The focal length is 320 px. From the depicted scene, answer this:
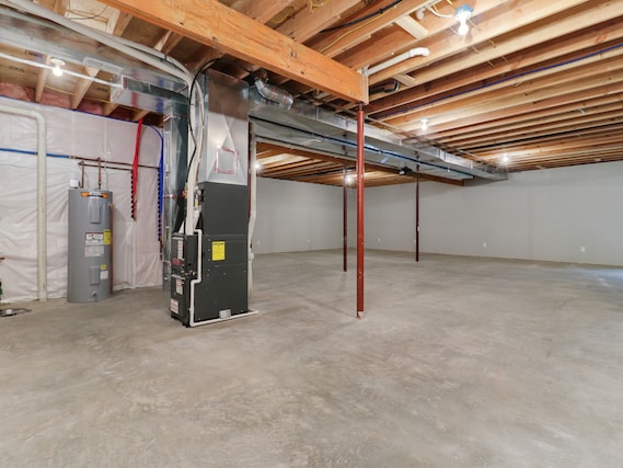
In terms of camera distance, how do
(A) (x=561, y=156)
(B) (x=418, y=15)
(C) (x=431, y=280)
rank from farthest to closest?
(A) (x=561, y=156) → (C) (x=431, y=280) → (B) (x=418, y=15)

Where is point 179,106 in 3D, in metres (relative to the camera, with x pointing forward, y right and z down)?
(3.73, -1.56, -1.49)

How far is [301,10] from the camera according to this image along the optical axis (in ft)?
8.45

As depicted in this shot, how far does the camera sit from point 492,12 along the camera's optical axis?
8.71 feet

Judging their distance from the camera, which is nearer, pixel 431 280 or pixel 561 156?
pixel 431 280

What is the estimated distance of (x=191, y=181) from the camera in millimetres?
3132

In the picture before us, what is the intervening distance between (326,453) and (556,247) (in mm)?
10017

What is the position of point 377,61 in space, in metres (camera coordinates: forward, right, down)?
(3.34, 0.67, -1.76)

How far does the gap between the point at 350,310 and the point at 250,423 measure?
7.52ft

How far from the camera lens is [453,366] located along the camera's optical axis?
235cm

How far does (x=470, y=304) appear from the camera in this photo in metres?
4.16

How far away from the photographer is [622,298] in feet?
14.9

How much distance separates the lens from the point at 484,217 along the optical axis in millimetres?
10133

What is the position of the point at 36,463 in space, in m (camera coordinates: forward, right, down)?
(1.29, -1.14, 0.95)

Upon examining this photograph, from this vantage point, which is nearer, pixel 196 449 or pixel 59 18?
pixel 196 449

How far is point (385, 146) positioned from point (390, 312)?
122 inches

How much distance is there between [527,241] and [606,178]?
227 centimetres

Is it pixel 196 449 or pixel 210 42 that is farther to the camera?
pixel 210 42

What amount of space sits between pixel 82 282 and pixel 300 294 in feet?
9.13

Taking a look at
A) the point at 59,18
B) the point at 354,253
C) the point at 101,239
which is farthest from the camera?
the point at 354,253

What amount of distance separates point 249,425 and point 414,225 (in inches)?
427

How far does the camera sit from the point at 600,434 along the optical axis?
5.35 feet

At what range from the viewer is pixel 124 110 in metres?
4.76
